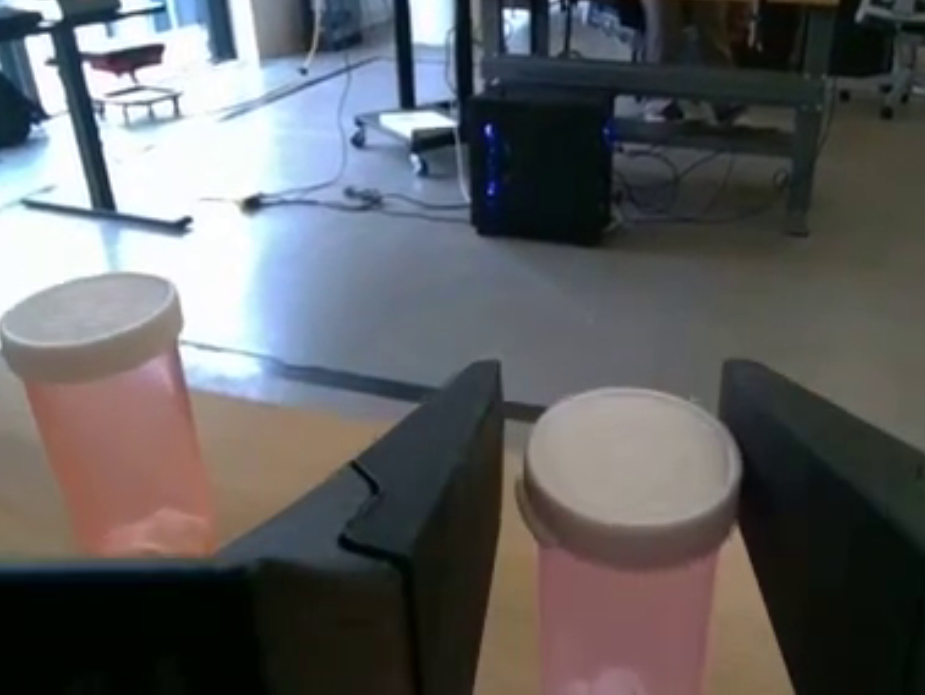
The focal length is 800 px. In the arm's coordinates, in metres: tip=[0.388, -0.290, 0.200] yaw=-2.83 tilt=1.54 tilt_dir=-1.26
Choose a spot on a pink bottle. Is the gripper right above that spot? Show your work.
Pink bottle: pixel (627, 549)
Going straight down, the gripper lands at: (627, 391)
Offset right in the picture ≈ -0.002 m
Offset up in the picture ≈ -0.026 m
Picture right, in the arm's axes = (cos(yaw), sin(yaw)) = (cos(-2.83), sin(-2.83)) = (-0.952, -0.307)
Picture up, in the arm's axes = (-sin(yaw), cos(yaw)) = (0.307, -0.952)
Move = offset right × picture right + offset up × picture up = -0.002 × (-0.952, -0.307) + (-0.026) × (0.307, -0.952) = (-0.006, 0.025) m
Goal = tip + move = (0.388, -0.290) + (-0.006, 0.025) = (0.382, -0.265) m
Distance to move = √((-0.006)² + 0.025²) = 0.026 m
Lined up (within 0.02 m)? 0.026 ≥ 0.02, so no
